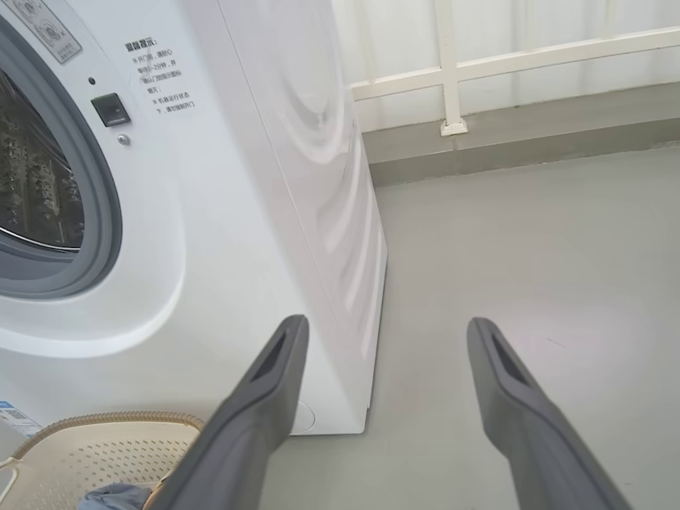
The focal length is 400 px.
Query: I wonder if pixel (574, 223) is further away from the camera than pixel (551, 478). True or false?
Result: True
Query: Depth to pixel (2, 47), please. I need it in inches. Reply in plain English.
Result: From where the picture was taken, pixel (2, 47) is about 11.7 inches away.
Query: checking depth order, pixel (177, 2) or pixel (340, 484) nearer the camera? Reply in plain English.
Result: Of pixel (177, 2) and pixel (340, 484), the shallower in depth is pixel (177, 2).
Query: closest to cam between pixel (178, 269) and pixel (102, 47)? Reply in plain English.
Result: Between pixel (178, 269) and pixel (102, 47), the lens is nearest to pixel (102, 47).
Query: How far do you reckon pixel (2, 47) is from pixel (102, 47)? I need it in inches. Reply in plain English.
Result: As the crow flies, pixel (2, 47) to pixel (102, 47) is 3.5 inches.
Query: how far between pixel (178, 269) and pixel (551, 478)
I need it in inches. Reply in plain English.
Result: The distance separating pixel (178, 269) and pixel (551, 478) is roughly 14.8 inches.
